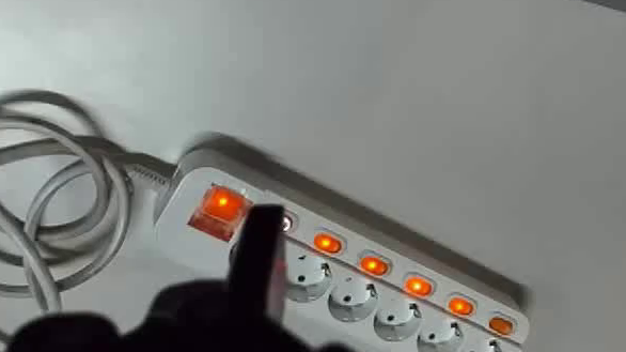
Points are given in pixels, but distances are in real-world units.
What's the as-the-crow-flies distance from the spot at 494,78 to the spot at 606,323?
~26.8 cm

Quick sanity check: the spot at 240,100 more than 100 cm out from the camera? Write 1 for yes and 0 for no.
0

I'd like the distance from the camera to the spot at 77,171.
~54.9 cm

